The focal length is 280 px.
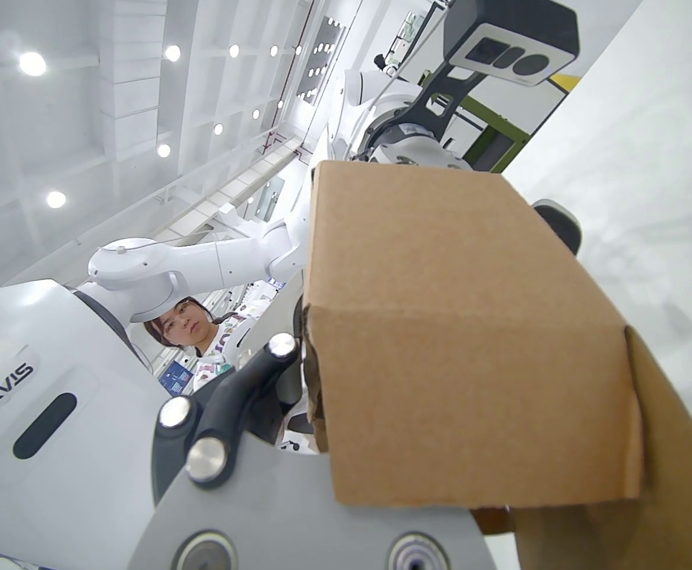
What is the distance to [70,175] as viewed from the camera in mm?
3039

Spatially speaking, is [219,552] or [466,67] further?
[466,67]

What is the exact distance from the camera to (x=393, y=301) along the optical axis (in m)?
0.07

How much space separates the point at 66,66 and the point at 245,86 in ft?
9.06

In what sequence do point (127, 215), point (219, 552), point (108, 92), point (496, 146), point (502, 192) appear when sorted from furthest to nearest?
1. point (127, 215)
2. point (108, 92)
3. point (496, 146)
4. point (502, 192)
5. point (219, 552)

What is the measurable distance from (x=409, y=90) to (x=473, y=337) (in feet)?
0.84

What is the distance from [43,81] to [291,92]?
13.153 feet

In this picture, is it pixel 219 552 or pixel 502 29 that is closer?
pixel 219 552

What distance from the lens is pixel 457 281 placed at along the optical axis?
0.07 meters

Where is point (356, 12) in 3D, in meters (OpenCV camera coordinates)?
(0.179, -4.388, 3.954)

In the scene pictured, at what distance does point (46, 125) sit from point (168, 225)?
2089mm

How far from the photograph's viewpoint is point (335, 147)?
11.45 inches

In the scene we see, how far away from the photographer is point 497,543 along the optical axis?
0.742 feet

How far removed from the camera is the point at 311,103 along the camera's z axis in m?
5.15

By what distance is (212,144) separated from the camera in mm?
4715

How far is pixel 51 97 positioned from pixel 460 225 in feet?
15.14

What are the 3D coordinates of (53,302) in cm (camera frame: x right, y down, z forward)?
(-36.5, 2.5, 31.3)

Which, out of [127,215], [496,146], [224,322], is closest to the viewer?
[496,146]

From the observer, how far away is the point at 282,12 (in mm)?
4114

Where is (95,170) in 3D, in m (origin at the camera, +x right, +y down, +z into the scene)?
(-3.398, -1.541, 3.332)

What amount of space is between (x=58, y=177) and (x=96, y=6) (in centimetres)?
202.5

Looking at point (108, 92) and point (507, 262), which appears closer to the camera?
point (507, 262)

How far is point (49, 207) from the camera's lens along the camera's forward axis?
3011 mm
